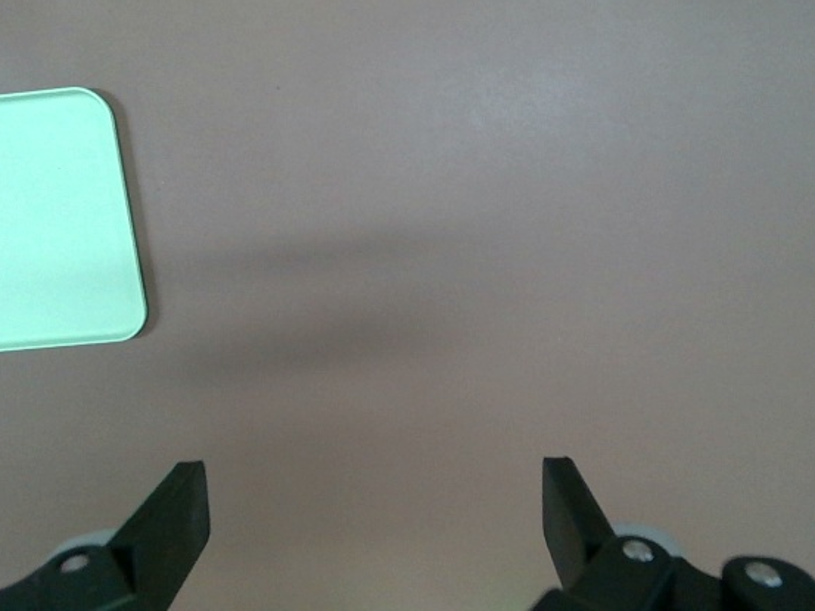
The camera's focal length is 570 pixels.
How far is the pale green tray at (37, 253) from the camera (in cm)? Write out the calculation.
True span ≈ 26.7 cm
Edge pixels: (22, 93), (43, 346)
Span in the image = √((43 − 22)² + (346 − 93)²) = 254 px
Distance = focal length × true span / span in the image = 570 × 26.7 / 254 = 59.9 cm
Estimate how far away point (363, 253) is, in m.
0.597
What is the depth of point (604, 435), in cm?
62.2
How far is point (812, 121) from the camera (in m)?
0.560
